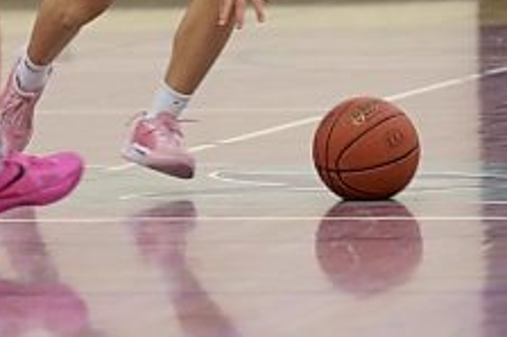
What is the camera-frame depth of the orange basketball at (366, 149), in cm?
1178.8
